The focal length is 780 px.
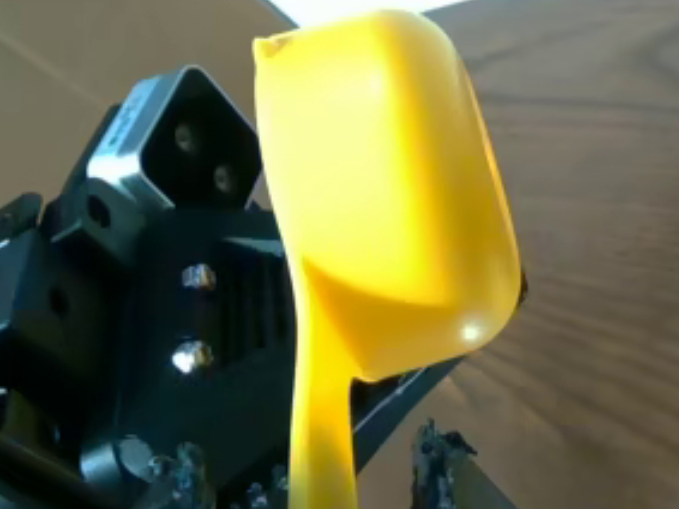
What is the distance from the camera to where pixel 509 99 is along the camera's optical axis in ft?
1.936

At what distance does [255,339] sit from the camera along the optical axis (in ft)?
0.524

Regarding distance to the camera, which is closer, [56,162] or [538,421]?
[538,421]

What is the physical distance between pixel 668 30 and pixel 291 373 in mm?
450

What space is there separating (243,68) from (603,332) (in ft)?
2.017

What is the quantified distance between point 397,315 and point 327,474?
0.085ft

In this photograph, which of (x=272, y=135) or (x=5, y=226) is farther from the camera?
(x=5, y=226)

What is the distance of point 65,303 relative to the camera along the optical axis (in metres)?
0.155

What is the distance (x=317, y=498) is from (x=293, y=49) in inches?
2.44

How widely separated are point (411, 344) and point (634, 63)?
45.4 cm

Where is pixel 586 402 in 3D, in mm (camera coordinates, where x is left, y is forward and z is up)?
(-124, 403, -74)

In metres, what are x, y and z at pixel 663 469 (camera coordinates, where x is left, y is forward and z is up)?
(-0.142, 0.356, -0.095)

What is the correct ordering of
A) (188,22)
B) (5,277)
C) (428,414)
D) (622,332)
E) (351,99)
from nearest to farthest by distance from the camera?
(351,99)
(5,277)
(622,332)
(428,414)
(188,22)

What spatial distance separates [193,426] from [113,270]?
0.155 feet

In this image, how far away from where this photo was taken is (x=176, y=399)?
0.141 m

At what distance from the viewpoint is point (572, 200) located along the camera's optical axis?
19.19 inches

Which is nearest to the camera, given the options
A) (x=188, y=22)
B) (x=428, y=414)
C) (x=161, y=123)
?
(x=161, y=123)

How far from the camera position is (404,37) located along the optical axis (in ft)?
0.356

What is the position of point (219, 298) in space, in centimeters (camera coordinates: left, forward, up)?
(2.6, 16.4, -0.9)

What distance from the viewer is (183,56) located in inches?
34.48

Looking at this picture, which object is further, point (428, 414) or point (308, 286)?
point (428, 414)

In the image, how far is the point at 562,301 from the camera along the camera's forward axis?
450 millimetres

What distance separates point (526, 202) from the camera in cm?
51.6
